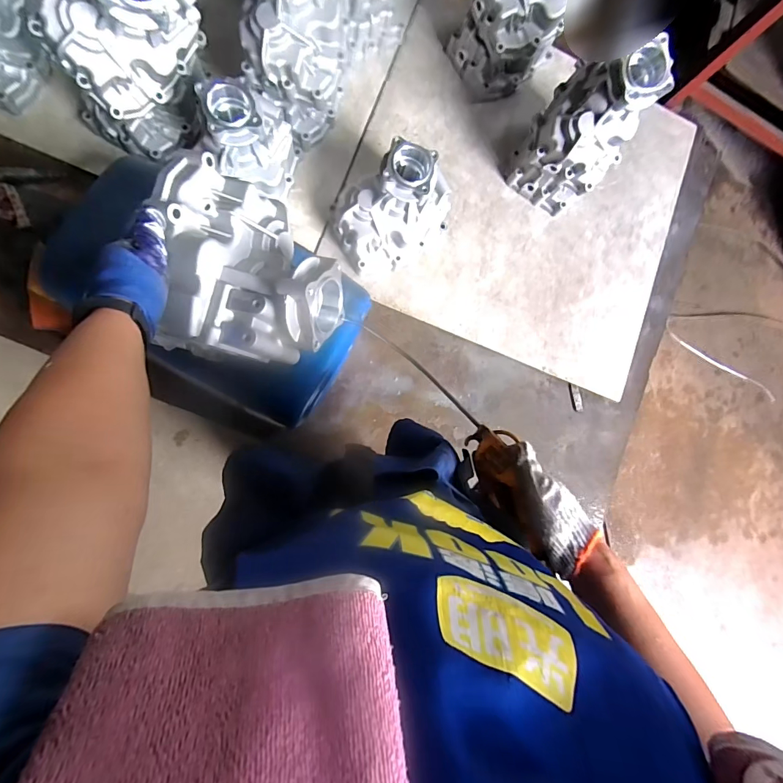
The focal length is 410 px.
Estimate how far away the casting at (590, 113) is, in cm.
83.2
